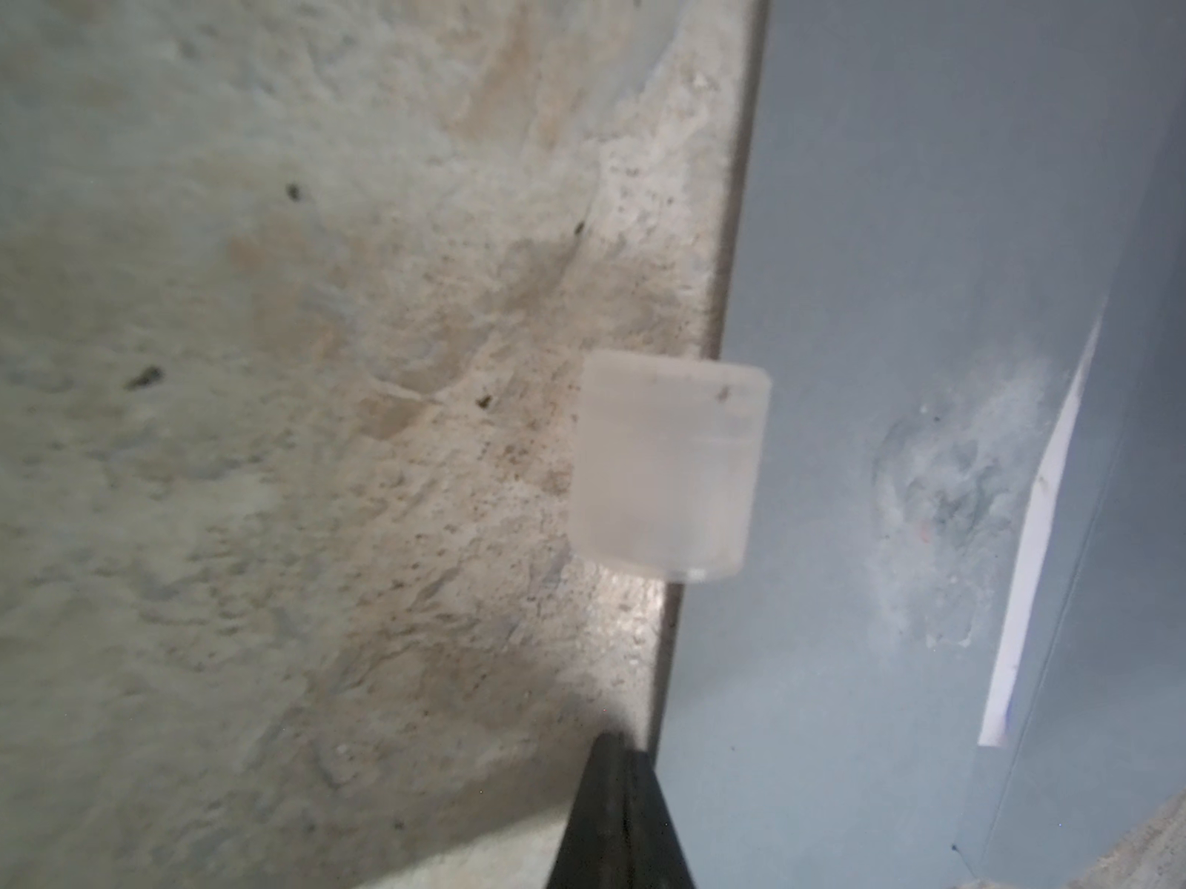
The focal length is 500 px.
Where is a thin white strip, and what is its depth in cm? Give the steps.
Position in the image: (1055, 455)
Edge pixels: (988, 746), (1072, 380)
Apparent span = √((1072 - 988)² + (746 - 380)²) = 376 px
True span ≈ 8.5 cm
Depth = focal length × true span / apparent span = 500 × 8.5 / 376 = 11.3 cm
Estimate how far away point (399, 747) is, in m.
0.082
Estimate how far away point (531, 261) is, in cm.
7.0
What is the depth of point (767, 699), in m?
0.102
